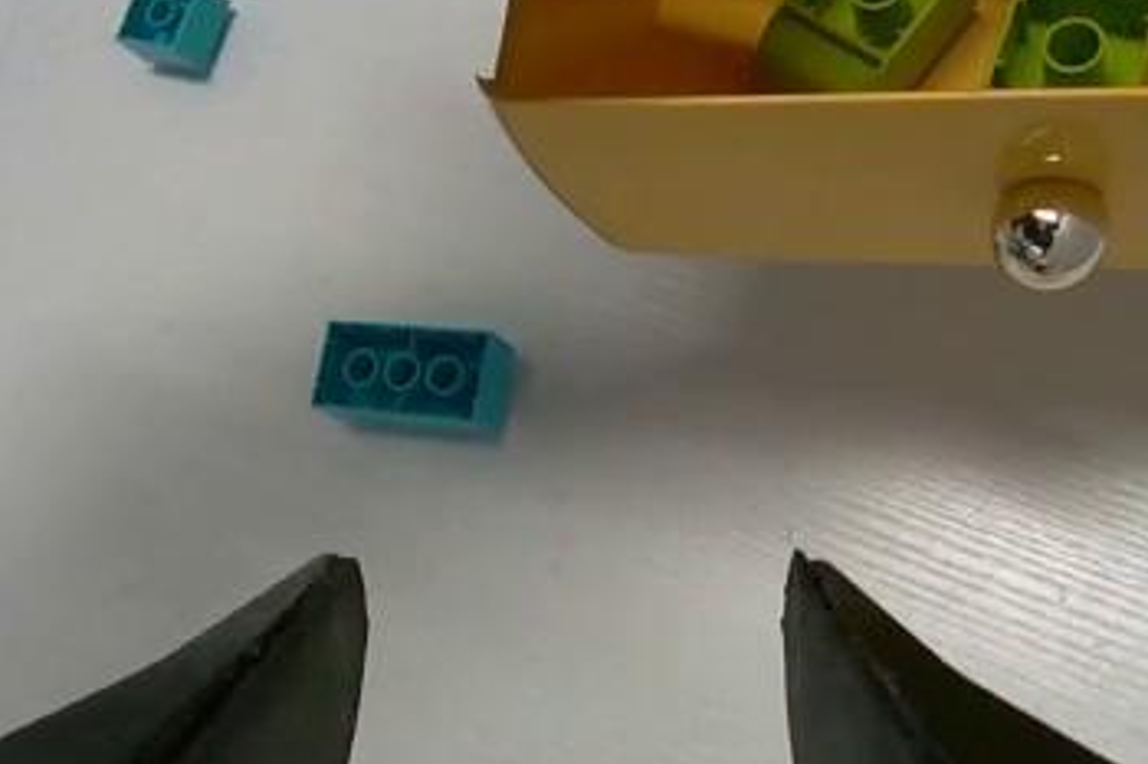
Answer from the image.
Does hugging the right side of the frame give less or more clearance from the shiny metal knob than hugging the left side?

less

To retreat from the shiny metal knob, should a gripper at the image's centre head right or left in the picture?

left

